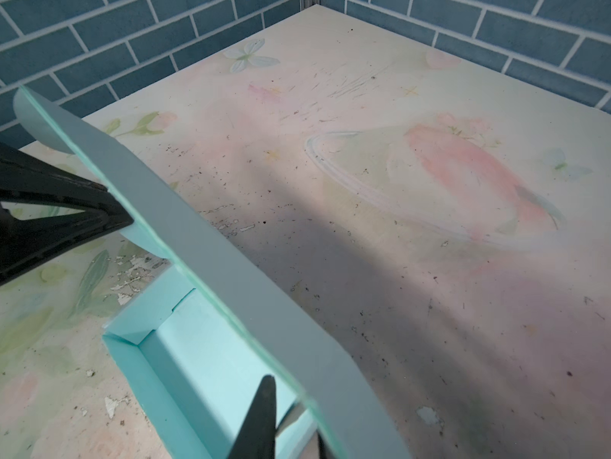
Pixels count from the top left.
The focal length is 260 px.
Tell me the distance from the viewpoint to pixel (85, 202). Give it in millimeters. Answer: Pixel (85, 202) appears at a camera distance of 129 millimeters.
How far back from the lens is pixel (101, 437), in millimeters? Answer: The depth of pixel (101, 437) is 180 millimeters.
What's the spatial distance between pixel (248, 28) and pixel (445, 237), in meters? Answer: The segment joining pixel (248, 28) and pixel (445, 237) has a length of 0.587 meters.
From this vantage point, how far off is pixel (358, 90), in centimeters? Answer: The camera is separated from pixel (358, 90) by 39.7 centimeters.
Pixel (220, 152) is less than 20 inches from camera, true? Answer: yes
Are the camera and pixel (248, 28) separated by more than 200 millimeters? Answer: yes
